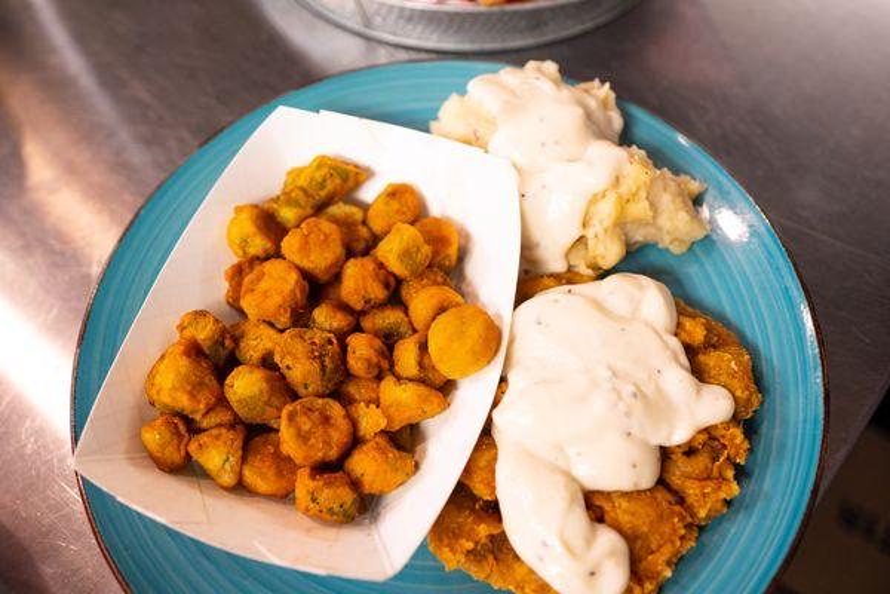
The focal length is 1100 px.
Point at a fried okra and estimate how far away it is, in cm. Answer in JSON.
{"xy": [183, 380], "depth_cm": 36.3}
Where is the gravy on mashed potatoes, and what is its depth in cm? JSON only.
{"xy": [573, 168], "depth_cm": 40.8}
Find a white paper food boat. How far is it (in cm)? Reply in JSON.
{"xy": [203, 285], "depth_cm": 40.2}
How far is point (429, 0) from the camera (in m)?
0.495
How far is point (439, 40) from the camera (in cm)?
51.6
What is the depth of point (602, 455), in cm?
35.5
